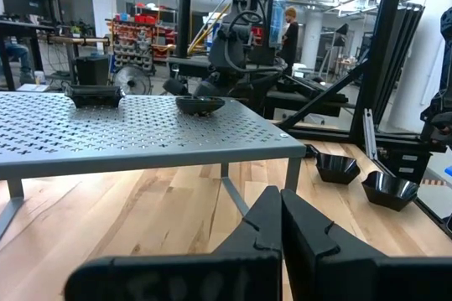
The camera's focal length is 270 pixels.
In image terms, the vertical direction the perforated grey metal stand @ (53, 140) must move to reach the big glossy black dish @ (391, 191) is down.
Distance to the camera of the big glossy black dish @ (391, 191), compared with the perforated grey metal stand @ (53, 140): farther.
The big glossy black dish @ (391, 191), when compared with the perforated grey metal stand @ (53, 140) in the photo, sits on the right.
